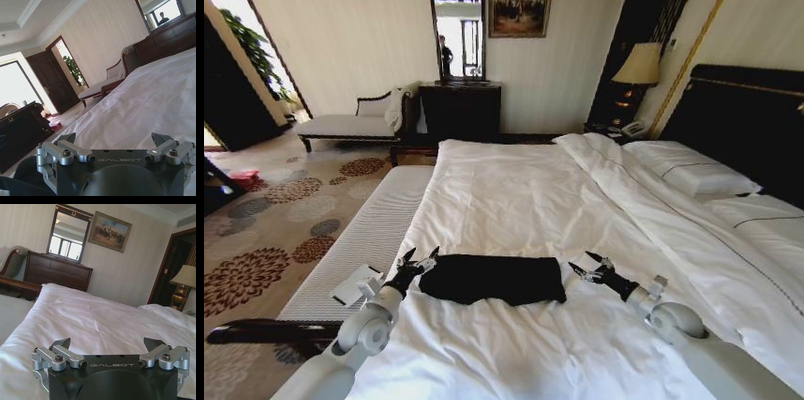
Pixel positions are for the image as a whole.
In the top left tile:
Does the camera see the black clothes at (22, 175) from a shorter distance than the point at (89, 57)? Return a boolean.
true

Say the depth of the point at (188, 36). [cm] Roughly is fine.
Estimated at 247 cm.

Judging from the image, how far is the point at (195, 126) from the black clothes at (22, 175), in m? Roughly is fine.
Best guess: 0.57 m.

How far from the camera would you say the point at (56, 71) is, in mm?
The depth is 5317 mm.

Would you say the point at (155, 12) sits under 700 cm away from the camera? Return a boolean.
true

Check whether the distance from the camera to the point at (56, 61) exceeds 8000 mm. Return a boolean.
false

